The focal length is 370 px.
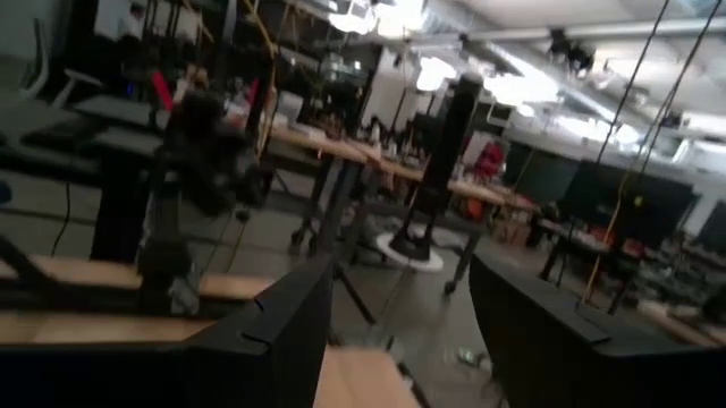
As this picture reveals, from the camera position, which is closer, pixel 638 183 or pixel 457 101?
pixel 457 101

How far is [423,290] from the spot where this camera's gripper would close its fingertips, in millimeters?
3313

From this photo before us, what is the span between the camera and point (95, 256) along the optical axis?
107.0cm

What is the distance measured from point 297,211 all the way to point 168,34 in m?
2.962

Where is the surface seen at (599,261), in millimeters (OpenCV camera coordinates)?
(1486, 350, 2338)

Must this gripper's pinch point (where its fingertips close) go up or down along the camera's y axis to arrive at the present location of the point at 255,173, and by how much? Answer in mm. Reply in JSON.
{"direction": "up", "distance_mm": 70}

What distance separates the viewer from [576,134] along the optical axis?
5.206 metres

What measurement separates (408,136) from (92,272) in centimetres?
406.9

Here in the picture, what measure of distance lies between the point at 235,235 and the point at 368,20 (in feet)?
12.332

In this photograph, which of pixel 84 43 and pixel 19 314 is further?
pixel 84 43

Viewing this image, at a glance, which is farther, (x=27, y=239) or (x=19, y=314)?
(x=27, y=239)

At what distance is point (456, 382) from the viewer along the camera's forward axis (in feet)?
7.160

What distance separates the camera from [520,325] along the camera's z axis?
7.8 centimetres

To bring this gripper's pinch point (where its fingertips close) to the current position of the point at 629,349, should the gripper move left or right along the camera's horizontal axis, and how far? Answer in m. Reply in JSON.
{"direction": "right", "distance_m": 0.029}

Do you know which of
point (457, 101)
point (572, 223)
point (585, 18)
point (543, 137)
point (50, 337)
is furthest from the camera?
point (543, 137)

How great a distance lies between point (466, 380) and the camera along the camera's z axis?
222.9 cm

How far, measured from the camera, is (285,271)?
8.946 ft

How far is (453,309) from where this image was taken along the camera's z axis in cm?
314.4

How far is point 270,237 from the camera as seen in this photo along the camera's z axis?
3.208 metres

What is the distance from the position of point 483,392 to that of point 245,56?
2.167 metres

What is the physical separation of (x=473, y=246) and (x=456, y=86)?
6.139ft

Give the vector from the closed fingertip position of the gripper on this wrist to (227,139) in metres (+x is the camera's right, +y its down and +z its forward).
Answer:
(-0.221, -0.119, 0.449)

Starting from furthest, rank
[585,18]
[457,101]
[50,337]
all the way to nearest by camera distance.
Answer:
[585,18], [457,101], [50,337]

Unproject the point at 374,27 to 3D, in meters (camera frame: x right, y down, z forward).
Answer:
(0.119, -2.523, 5.192)

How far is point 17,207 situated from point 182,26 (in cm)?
293.7

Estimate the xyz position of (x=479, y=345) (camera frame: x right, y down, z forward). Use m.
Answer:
(0.828, 1.019, 2.702)

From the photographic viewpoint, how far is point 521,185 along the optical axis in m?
5.376
